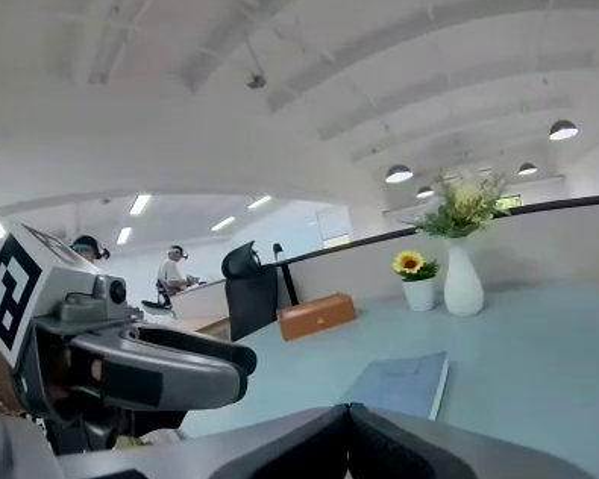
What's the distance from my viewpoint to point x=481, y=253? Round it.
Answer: 0.63 metres or so.
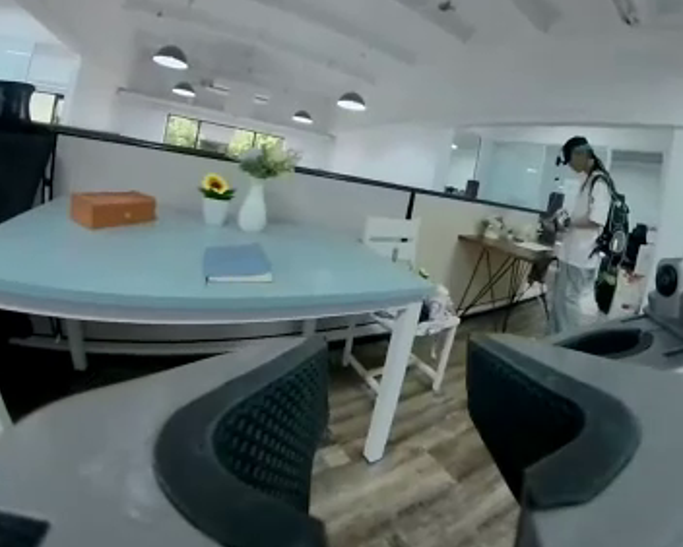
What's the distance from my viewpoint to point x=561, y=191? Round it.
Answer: 2.87 metres or so.
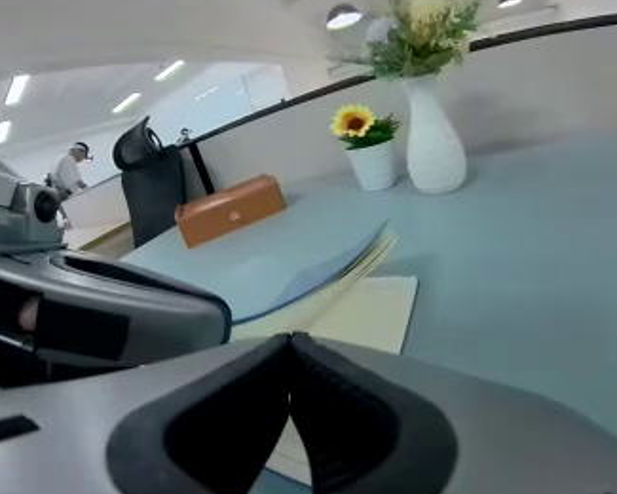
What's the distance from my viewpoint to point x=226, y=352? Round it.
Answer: 0.10 metres or so.
